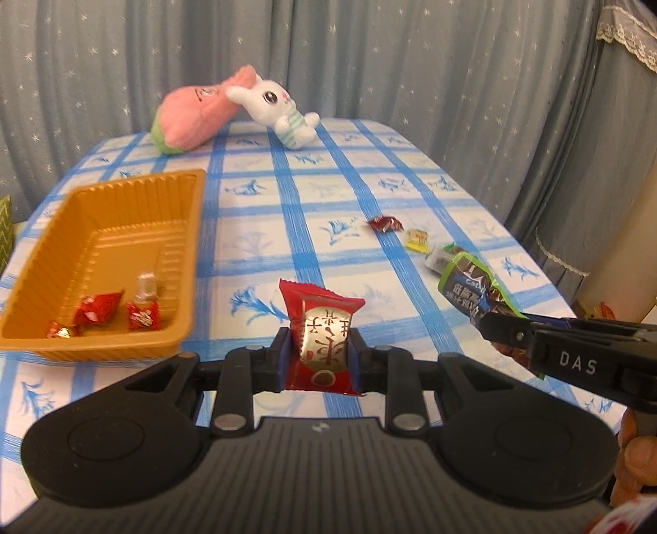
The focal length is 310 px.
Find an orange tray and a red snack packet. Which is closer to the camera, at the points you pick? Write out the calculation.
Orange tray: at (98, 250), depth ~ 33.5 cm
Red snack packet: at (322, 329), depth ~ 13.4 cm
Compare the depths: 13.4 < 33.5
Closer: red snack packet
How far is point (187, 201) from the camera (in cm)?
38.5
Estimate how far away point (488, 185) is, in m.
1.10
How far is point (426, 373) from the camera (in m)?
0.09
